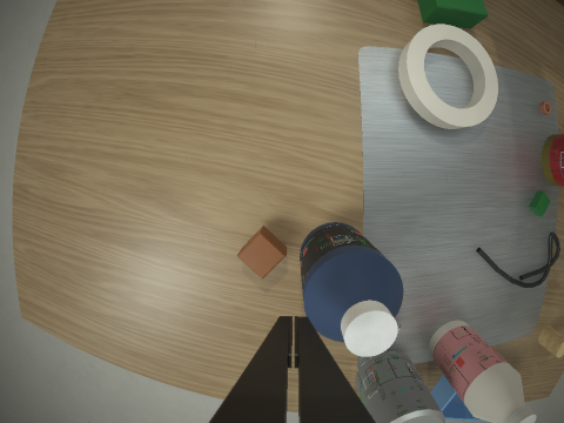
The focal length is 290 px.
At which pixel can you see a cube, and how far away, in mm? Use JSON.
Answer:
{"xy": [262, 252], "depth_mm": 260}

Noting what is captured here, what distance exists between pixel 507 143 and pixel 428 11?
0.176 metres

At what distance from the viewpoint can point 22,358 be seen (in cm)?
143.8

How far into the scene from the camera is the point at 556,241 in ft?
0.900

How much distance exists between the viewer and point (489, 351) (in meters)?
0.223

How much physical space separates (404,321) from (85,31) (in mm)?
525

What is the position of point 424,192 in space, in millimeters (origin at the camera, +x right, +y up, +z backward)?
(147, 20, -278)

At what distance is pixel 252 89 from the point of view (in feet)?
0.888

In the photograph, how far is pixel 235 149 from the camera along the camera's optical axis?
0.917 ft

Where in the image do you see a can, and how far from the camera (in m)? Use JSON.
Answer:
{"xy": [396, 390], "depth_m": 0.235}

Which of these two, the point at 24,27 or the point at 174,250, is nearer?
the point at 174,250

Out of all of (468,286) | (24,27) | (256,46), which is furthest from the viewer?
(24,27)

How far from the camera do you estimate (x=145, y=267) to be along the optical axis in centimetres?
30.1

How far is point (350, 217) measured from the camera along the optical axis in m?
0.285

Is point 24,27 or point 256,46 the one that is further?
point 24,27

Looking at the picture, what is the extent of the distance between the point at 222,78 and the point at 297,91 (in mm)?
77

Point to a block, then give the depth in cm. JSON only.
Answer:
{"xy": [539, 203], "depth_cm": 26.1}

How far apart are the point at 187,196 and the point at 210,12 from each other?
0.656ft

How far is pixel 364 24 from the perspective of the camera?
10.06 inches

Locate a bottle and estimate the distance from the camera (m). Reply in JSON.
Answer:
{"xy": [350, 289], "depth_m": 0.165}

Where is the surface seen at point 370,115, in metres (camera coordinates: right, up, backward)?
(0.086, 0.094, -0.270)
